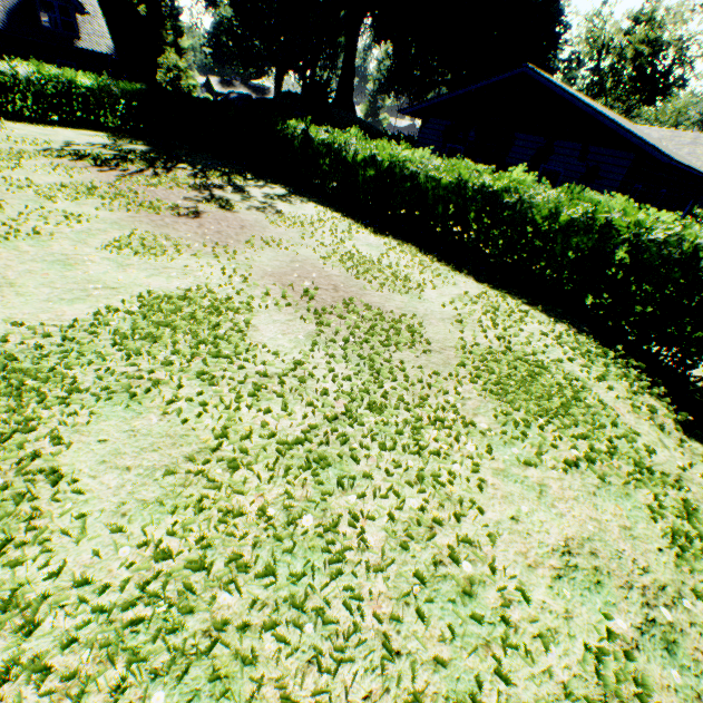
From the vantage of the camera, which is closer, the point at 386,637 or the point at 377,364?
the point at 386,637

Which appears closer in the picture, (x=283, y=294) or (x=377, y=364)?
(x=377, y=364)

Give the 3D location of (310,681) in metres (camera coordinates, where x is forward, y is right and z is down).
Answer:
(2.15, -0.25, 1.99)

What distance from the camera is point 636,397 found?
6.22 metres

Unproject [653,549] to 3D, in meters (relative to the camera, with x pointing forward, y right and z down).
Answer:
(3.61, 3.04, 1.99)

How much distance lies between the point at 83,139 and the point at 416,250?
52.6 ft

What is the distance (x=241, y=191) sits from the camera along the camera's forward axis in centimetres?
1275

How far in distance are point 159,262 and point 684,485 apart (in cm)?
920

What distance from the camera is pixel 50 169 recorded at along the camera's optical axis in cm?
1093

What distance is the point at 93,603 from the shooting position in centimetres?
226

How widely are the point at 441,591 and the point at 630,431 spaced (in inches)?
165

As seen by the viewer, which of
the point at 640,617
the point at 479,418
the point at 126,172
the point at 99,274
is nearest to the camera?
the point at 640,617

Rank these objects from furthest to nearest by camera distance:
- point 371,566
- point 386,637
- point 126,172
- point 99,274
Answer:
point 126,172
point 99,274
point 371,566
point 386,637

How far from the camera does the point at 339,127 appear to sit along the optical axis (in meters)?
24.8

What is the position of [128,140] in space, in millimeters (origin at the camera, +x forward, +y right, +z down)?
(17531, -11013, -10410)

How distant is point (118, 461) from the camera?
3.27 metres

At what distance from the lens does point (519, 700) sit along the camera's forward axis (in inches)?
91.6

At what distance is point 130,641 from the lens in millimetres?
2214

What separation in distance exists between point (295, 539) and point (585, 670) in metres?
2.17

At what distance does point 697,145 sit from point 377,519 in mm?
29413

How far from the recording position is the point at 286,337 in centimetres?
527

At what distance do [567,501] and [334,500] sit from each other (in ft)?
8.18

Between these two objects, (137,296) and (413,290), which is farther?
(413,290)
